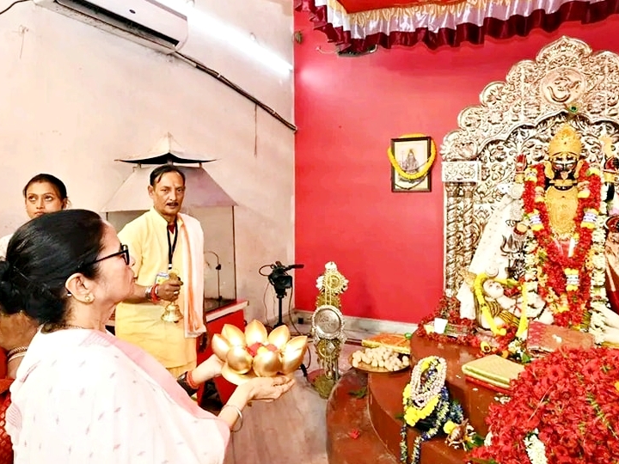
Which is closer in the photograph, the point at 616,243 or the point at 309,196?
the point at 616,243

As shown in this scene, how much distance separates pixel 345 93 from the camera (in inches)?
218

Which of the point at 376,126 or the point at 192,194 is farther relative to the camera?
the point at 376,126

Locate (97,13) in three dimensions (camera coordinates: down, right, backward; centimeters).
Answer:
(-158, -153, -333)

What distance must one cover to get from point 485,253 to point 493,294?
64 cm

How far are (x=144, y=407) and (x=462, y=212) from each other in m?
4.28

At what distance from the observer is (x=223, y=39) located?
479cm

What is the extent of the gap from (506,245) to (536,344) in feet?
3.49

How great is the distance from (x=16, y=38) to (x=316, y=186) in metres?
3.55

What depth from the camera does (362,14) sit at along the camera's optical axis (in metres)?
4.00

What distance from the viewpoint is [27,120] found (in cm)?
303

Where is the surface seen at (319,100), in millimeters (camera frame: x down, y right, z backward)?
(-1679, 130, -5753)

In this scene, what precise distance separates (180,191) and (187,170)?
2.89 ft

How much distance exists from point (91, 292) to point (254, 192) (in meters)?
4.20

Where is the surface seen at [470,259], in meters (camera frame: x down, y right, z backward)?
(0.29, 1.70, -4.70)

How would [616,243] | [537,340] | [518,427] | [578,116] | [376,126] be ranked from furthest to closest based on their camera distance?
[376,126]
[578,116]
[616,243]
[537,340]
[518,427]

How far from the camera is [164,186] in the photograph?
276 cm

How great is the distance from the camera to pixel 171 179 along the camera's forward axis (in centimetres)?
278

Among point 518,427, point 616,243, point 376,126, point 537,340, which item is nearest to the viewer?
point 518,427

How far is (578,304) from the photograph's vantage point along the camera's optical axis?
309 centimetres

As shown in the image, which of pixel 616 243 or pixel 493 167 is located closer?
pixel 616 243

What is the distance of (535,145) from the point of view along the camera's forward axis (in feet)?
14.4

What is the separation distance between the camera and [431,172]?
5.01m
